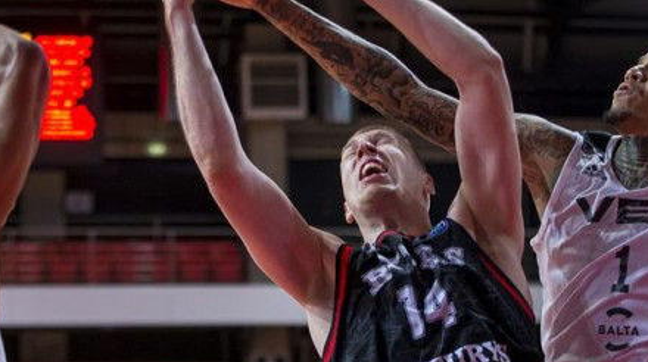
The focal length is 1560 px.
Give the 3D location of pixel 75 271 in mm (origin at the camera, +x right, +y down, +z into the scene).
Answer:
(-2752, 1004, 17295)

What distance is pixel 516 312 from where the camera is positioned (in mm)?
3385

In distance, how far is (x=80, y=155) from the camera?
41.7 feet

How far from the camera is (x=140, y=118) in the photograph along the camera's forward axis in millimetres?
19185

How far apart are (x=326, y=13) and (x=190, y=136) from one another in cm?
1461

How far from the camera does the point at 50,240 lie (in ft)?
60.7

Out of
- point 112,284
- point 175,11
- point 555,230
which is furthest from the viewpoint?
point 112,284

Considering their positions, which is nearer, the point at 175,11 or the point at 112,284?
the point at 175,11

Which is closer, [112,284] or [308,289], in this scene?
[308,289]

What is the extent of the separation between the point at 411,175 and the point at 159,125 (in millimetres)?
15617

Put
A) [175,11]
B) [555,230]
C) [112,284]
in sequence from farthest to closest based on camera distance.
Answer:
[112,284], [555,230], [175,11]

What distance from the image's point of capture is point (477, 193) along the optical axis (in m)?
3.55

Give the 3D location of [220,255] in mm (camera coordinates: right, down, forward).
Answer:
(-1195, 856, 17963)

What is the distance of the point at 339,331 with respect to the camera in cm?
345

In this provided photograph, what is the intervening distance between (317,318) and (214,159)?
1.46 feet

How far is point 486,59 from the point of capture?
3.54 m

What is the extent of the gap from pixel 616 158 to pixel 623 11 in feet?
52.7

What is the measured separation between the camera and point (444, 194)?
18.2 metres

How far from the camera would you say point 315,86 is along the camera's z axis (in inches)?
747

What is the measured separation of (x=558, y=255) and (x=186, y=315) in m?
13.2

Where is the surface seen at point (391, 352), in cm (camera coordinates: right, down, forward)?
(14, 37, 332)

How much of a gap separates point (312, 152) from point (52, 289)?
4.06 m

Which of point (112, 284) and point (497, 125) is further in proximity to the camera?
point (112, 284)
